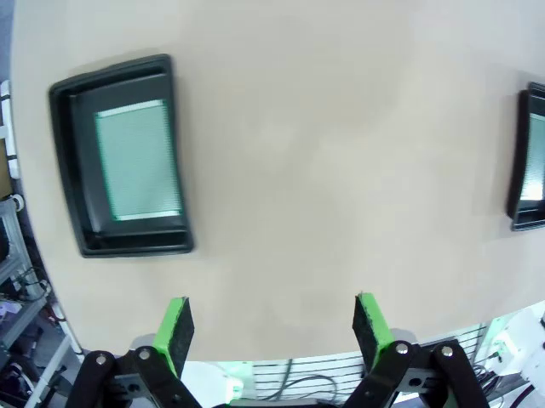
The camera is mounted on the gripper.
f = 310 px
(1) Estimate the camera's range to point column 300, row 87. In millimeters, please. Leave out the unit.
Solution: 271
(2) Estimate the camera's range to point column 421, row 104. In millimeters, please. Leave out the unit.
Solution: 278
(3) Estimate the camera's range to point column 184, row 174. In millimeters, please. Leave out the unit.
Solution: 296
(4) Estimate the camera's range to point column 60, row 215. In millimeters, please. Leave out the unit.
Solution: 306
